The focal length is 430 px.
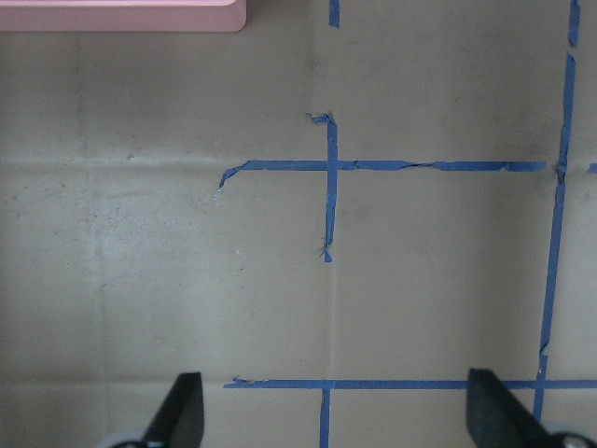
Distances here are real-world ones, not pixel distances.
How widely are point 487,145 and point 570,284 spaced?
17.8 centimetres

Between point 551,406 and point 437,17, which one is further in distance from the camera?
point 551,406

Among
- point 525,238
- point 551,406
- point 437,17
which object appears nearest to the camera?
point 437,17

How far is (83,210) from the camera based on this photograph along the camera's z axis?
453mm

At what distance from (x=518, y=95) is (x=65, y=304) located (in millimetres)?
522

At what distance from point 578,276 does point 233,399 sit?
1.314 ft

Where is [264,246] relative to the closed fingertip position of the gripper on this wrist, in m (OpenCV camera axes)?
(-0.050, -0.033, 0.300)

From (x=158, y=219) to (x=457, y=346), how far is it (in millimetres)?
352

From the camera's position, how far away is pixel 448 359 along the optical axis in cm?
48.0

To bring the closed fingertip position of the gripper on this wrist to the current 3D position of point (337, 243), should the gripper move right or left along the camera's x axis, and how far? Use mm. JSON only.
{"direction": "right", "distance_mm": 27}

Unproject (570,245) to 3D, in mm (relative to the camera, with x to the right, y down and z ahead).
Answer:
(287, 23, 460)

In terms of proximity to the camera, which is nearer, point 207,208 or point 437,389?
point 207,208

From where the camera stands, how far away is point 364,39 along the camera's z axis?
16.83 inches

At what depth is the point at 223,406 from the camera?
0.488 meters

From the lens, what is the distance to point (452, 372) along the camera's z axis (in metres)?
0.482

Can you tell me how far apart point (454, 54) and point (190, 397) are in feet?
1.363

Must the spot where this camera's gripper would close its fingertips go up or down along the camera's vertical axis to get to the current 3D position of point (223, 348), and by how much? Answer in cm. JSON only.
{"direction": "down", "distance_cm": 7.9}

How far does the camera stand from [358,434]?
493 millimetres

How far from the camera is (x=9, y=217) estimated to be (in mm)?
454

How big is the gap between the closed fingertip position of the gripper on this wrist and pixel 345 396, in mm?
355

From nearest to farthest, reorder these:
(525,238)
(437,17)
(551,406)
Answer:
(437,17)
(525,238)
(551,406)

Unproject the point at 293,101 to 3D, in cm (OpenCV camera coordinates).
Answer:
(-0.7, -12.4, 43.7)

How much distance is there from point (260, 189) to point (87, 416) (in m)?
0.326

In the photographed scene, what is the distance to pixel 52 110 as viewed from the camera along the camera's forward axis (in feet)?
1.435

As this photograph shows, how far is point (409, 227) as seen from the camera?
0.457m

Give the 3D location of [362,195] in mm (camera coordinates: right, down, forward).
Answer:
(64, -30, 452)

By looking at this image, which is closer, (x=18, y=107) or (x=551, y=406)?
(x=18, y=107)
